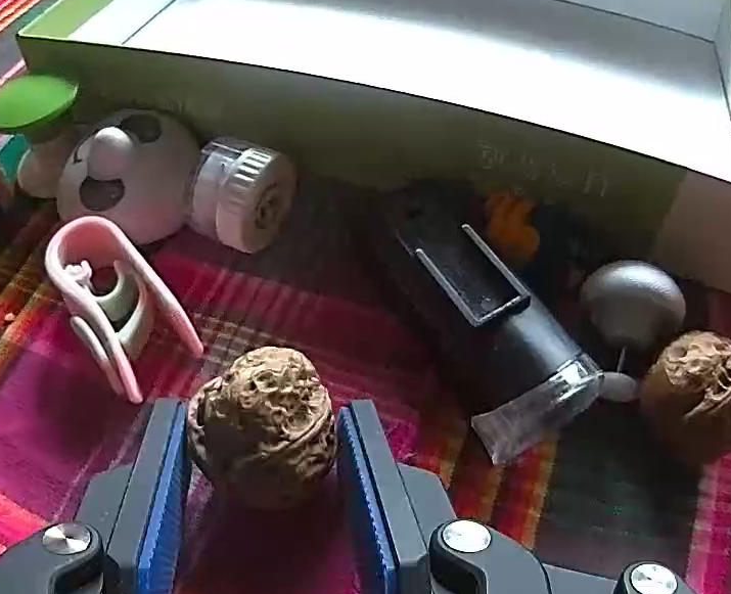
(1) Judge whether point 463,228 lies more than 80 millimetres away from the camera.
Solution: yes
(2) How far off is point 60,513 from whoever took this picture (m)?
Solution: about 0.120 metres
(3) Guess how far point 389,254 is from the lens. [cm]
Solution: about 14.4 centimetres
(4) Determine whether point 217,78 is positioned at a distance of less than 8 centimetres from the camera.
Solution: no
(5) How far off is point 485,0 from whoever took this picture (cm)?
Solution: about 24.4 centimetres
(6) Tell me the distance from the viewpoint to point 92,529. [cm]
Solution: about 7.6 centimetres
